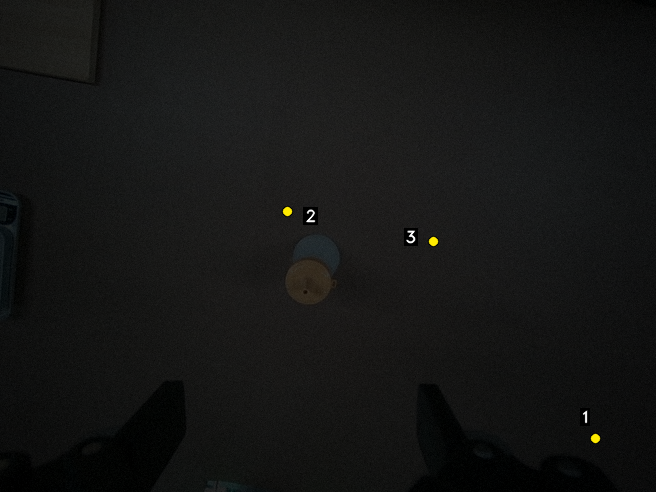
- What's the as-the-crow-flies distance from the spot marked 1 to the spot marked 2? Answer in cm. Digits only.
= 62.6
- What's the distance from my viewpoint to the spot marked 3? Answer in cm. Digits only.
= 60.2
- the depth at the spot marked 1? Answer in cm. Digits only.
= 64.9
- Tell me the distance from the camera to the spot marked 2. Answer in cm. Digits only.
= 60.0
